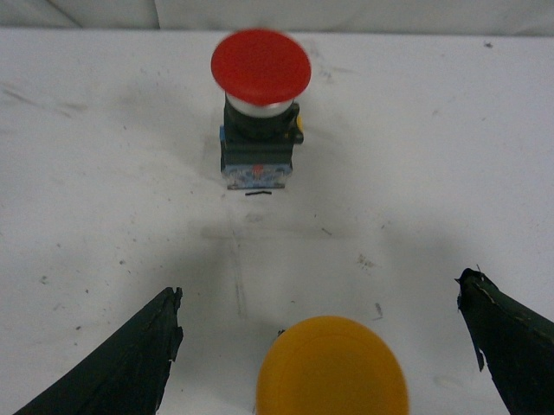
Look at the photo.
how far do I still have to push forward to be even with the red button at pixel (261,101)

5.7 cm

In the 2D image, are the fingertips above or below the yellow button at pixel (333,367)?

above

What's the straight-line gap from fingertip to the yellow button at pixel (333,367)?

2.3 cm

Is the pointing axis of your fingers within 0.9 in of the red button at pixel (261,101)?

nope

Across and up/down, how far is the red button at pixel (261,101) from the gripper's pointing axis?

left by 1.4 cm, up by 4.1 cm

